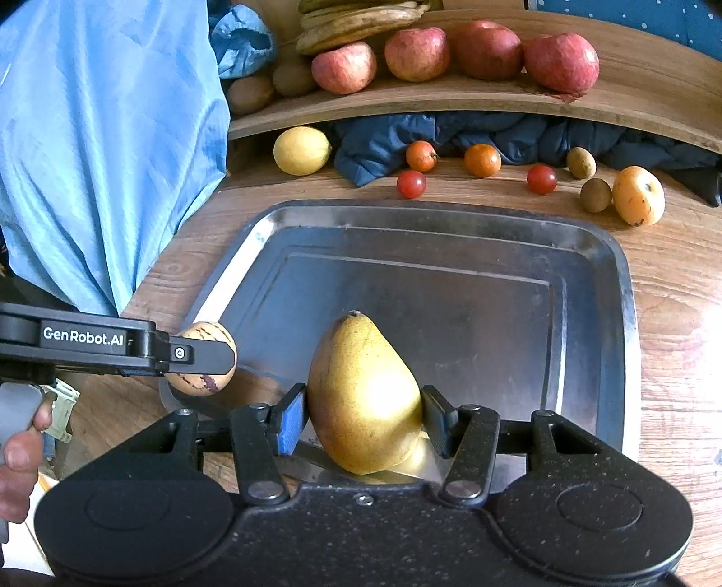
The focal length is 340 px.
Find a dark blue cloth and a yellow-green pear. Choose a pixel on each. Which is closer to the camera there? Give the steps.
Dark blue cloth: at (372, 145), depth ≈ 28.4 cm
Yellow-green pear: at (364, 398), depth ≈ 11.7 cm
Depths: 11.7 < 28.4
Closer: yellow-green pear
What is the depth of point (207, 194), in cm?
36.0
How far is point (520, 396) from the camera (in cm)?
15.9
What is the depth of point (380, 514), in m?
0.051
